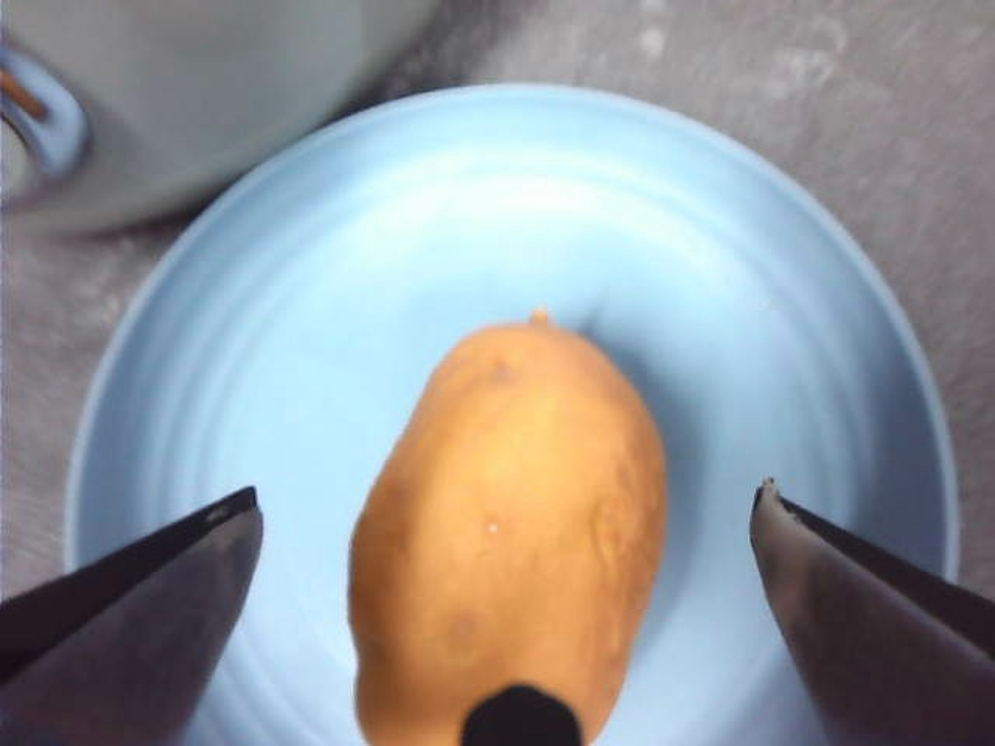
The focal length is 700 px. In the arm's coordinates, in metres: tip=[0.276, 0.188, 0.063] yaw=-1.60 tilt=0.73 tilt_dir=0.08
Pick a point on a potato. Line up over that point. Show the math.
Potato: pixel (513, 529)
Going straight down, the gripper lands at: (509, 506)
Error right in the image ≈ 0.002 m
Error up in the image ≈ -0.006 m
Image right, in the arm's axes = (cos(yaw), sin(yaw)) = (cos(-1.60), sin(-1.60)) = (-0.029, -1.000)
Image up, in the arm's axes = (-sin(yaw), cos(yaw)) = (1.000, -0.029)
Move = error right · image right + error up · image up = 0.002 · (-0.029, -1.000) + (-0.006) · (1.000, -0.029) = (-0.006, -0.002) m
New position = tip + move = (0.276, 0.188) + (-0.006, -0.002) = (0.270, 0.186) m
Distance to move = √((-0.006)² + (-0.002)²) = 0.006 m
Lined up to begin with (within 0.02 m)? 0.006 < 0.02, so yes
